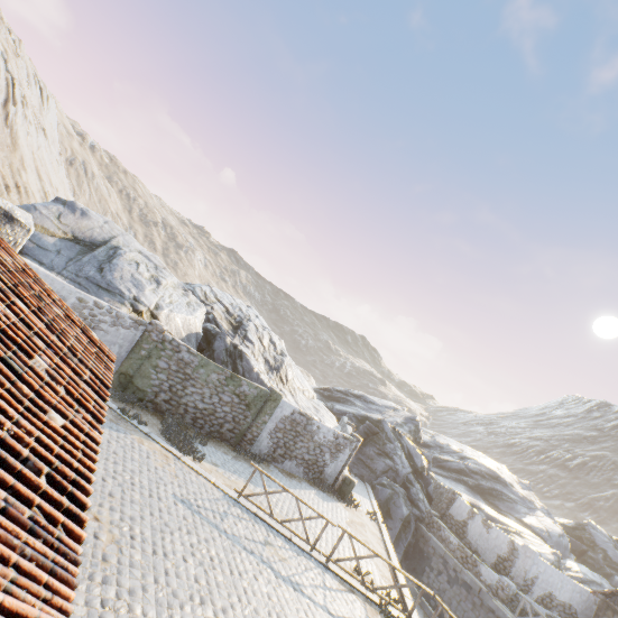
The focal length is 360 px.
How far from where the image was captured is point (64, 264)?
14468 mm

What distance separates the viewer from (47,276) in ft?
39.3

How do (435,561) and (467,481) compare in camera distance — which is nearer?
(435,561)

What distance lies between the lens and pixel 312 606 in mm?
9014

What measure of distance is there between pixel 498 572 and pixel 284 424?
15453mm

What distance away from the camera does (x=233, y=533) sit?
9.97 meters

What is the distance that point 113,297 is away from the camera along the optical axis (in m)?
14.7

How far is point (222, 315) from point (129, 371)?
10599 mm

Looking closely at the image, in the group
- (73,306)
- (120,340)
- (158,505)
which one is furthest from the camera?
(120,340)

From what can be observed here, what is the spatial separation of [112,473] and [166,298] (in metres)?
9.58

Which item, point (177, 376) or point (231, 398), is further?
point (231, 398)

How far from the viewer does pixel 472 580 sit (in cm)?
1996

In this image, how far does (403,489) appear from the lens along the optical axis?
2611 cm

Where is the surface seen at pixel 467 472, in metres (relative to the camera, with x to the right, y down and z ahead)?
(15.15, 15.79, 34.40)

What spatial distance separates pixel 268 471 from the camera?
16361 mm

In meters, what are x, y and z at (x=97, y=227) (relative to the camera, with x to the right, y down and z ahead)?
(-10.92, -4.17, 18.39)

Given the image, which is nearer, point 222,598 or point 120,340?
point 222,598

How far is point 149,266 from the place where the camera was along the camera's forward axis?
18.9 m

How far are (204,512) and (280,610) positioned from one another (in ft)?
10.6

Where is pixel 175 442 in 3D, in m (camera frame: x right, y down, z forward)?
(-4.85, 4.86, 12.88)

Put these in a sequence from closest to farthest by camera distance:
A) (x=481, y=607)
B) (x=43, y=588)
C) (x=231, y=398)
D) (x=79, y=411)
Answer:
(x=43, y=588), (x=79, y=411), (x=231, y=398), (x=481, y=607)

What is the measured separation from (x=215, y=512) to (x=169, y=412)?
587cm

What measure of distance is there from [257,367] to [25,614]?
18.5m
